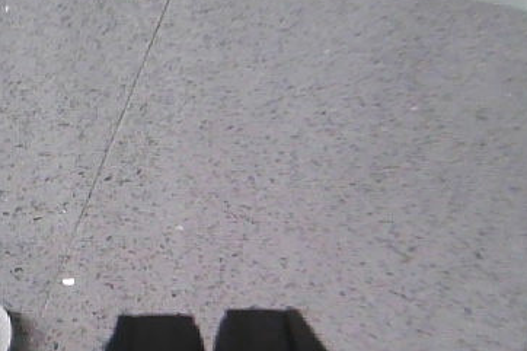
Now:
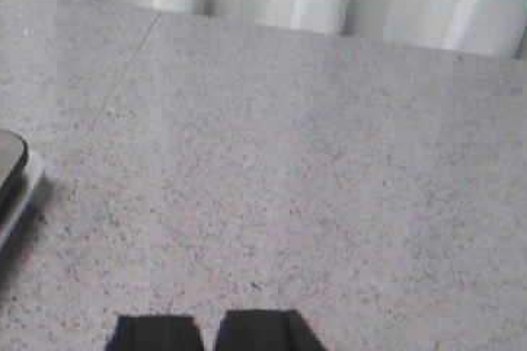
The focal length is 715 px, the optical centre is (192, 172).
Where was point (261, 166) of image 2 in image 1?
[304, 279]
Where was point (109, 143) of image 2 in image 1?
[106, 236]
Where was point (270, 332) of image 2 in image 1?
on the gripper
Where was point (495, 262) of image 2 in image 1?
out of view
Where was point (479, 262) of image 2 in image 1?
out of view
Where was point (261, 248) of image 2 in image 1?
out of view
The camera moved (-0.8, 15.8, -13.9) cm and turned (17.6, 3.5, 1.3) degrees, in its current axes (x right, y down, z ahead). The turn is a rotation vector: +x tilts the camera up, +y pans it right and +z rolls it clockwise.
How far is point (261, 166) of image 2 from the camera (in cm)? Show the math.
Same point in image 1: (304, 279)
Lens distortion: small
Without the rotation = (304, 279) rotated by (-17.6, -3.5, -1.3) degrees = (273, 518)
Shift in y = 518 − 166 = 352 px
Pixels from centre = 518 − 172 = 346 px
Depth = (focal length × move down − pixels from centre × move ahead) / shift = (715 × 15.8 − 346 × (-13.9)) / 352 = (11297 − (-4809.4)) / 352 = 16106.4 / 352 = 45.8 cm
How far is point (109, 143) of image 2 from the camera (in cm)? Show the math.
Same point in image 1: (106, 236)
Lens distortion: small
Without the rotation = (106, 236) rotated by (-17.6, -3.5, -1.3) degrees = (56, 476)
Shift in y = 476 − 143 = 333 px
Pixels from centre = 476 − 172 = 304 px
Depth = (focal length × move down − pixels from centre × move ahead) / shift = (715 × 15.8 − 304 × (-13.9)) / 333 = (11297 − (-4225.6)) / 333 = 15522.6 / 333 = 46.6 cm
